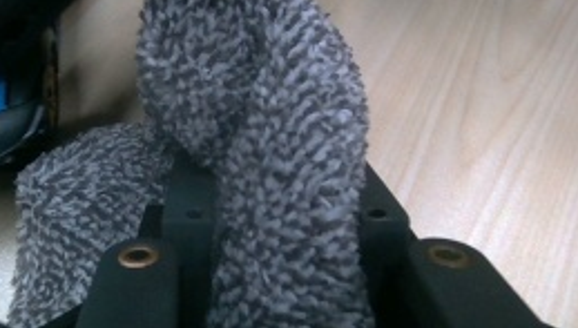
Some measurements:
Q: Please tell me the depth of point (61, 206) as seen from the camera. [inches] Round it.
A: 3 inches
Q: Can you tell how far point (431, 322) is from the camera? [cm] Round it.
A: 6 centimeters
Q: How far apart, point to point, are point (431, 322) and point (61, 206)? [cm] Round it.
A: 6 centimeters
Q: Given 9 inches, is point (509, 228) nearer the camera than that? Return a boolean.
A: true
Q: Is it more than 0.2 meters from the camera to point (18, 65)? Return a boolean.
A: false
